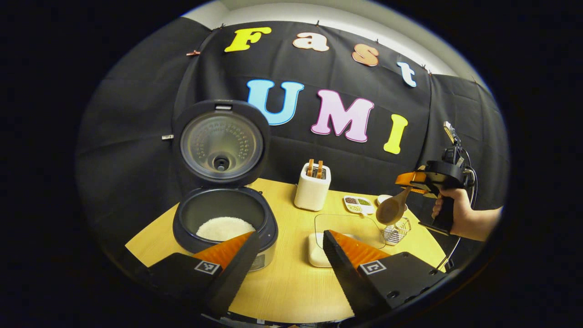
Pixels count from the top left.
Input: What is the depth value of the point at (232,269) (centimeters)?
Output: 7
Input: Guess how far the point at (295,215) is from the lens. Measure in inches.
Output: 22
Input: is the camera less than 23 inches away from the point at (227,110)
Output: yes
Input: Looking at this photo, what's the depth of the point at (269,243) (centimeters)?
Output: 24
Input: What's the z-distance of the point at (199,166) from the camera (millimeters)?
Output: 325
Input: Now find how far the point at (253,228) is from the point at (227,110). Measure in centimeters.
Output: 36
